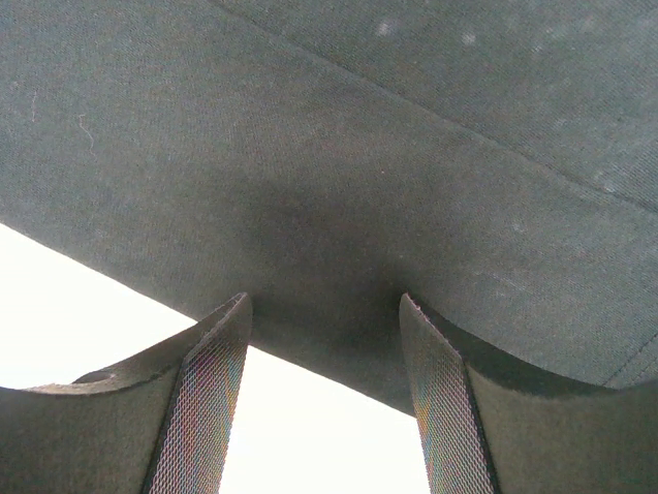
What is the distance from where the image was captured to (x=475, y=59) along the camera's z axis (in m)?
0.112

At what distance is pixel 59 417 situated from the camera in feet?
0.154

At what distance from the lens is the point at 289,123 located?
0.128m

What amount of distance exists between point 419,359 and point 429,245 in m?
0.040

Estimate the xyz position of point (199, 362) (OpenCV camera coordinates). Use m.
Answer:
(-0.029, 0.026, 0.091)

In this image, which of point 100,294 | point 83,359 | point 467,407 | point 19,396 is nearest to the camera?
point 19,396

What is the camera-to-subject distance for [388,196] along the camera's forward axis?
134mm

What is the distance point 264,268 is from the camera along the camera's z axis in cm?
15.4

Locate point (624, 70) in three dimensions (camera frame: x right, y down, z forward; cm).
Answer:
(7.9, -4.7, 10.8)

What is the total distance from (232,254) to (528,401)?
0.391 feet

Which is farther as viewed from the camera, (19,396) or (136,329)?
(136,329)

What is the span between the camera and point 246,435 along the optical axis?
0.661 ft

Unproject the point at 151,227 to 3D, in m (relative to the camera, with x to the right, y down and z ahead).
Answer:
(-0.067, -0.007, 0.153)

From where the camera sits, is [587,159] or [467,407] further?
[587,159]

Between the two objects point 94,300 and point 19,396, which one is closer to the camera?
point 19,396

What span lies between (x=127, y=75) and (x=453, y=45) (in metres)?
0.100

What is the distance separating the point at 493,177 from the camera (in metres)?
0.126

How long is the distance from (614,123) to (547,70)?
2.5 centimetres

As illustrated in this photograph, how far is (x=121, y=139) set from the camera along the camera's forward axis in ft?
0.455

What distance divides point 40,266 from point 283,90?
0.436 feet

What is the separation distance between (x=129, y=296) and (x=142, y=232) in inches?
1.36

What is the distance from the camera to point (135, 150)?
0.459ft

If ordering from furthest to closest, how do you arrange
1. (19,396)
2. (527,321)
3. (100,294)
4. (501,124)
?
1. (100,294)
2. (527,321)
3. (501,124)
4. (19,396)
